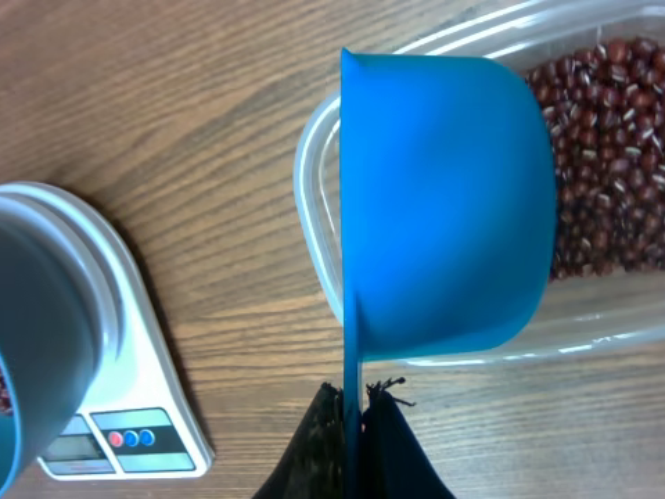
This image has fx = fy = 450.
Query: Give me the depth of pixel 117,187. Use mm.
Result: ~291 millimetres
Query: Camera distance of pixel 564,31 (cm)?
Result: ~13.7 centimetres
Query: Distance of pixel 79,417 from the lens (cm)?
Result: ~32.8 centimetres
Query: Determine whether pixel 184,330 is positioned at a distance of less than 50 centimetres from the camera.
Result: yes
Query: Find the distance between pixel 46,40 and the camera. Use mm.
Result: ~281 millimetres
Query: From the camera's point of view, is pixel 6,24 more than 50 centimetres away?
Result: no
